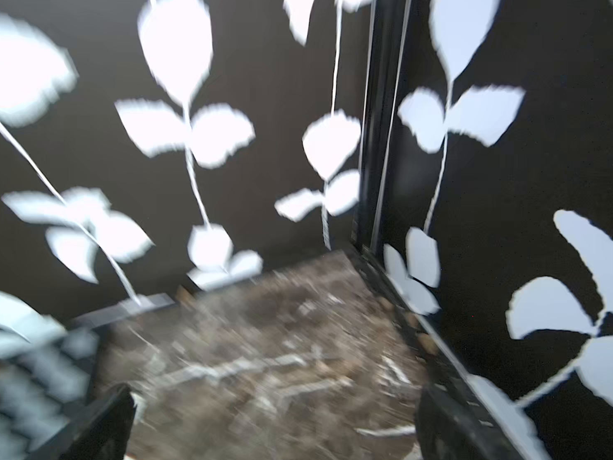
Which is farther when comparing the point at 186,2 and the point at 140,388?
the point at 140,388

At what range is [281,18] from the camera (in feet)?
1.033

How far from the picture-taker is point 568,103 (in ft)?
0.771

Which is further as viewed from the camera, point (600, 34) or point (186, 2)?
point (186, 2)

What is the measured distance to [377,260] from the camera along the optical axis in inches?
21.69

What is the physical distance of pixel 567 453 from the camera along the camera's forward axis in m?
0.320

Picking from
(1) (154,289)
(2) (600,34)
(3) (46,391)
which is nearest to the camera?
(2) (600,34)

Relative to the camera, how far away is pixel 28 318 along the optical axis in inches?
16.12

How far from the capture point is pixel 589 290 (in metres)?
0.258

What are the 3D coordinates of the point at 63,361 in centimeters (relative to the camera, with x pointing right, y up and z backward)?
(-35.8, -18.1, -36.4)

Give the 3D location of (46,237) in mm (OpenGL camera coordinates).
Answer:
(-369, -9, -351)

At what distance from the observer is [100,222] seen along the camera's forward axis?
36.7 centimetres

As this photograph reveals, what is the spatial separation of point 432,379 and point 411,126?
0.305 m

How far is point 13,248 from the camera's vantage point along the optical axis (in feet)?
1.123

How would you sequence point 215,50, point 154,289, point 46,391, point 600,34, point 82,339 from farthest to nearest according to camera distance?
point 154,289
point 82,339
point 46,391
point 215,50
point 600,34

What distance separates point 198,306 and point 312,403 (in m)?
0.235

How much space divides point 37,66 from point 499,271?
0.532 meters

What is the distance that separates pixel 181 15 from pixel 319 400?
0.445 meters

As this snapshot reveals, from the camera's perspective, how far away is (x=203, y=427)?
0.336 m

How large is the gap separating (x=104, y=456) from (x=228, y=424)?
31.7cm

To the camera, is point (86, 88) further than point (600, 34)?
Yes

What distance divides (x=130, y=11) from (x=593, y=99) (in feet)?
1.299

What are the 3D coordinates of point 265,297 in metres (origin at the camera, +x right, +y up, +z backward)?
(-0.072, -0.108, -0.469)
